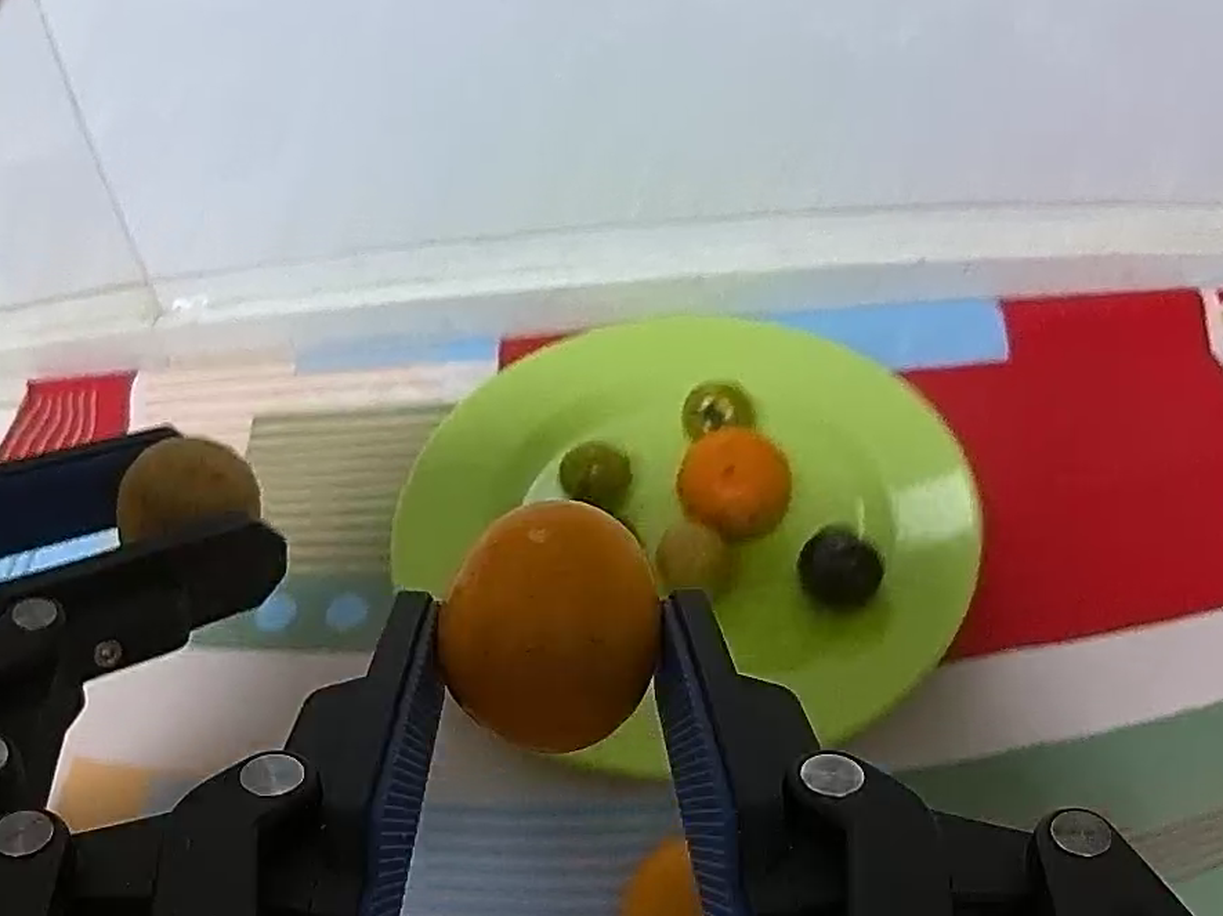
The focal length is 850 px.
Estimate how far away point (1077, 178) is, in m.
0.345
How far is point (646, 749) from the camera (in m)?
0.238
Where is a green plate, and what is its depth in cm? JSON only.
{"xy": [878, 460], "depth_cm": 31.7}
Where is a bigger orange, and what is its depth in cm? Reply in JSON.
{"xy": [547, 629], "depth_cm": 10.6}
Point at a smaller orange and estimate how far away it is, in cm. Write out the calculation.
Pixel: (731, 480)
Edges: (687, 451), (786, 510)
Size in the image = sqrt((786 - 687)^2 + (510 - 451)^2) = 115 px
Physical size: about 4.2 cm
Depth = focal length * physical size / size in the image = 850 * 4.2 / 115 = 31.0 cm
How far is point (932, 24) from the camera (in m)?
0.308
